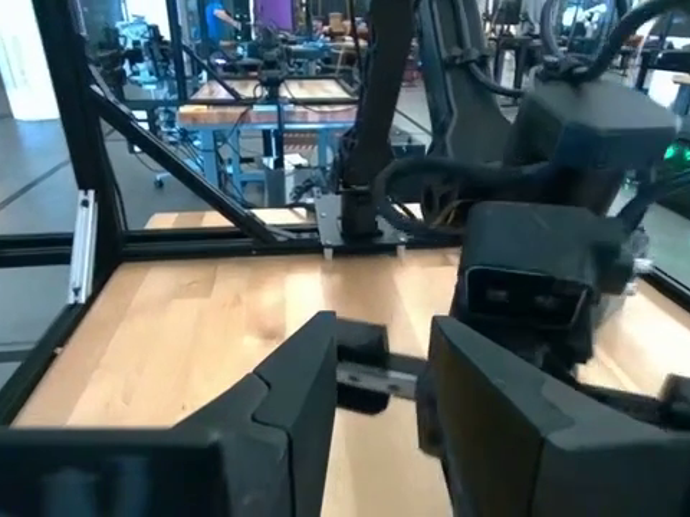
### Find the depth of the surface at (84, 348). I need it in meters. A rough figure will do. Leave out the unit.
0.48

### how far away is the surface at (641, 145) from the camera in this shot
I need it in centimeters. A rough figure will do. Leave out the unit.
19

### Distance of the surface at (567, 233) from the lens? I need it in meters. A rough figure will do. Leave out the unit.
0.19

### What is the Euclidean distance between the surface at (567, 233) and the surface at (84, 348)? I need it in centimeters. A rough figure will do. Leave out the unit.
48

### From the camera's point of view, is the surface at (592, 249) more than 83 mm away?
Yes.

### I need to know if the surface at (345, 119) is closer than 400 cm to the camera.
Yes.

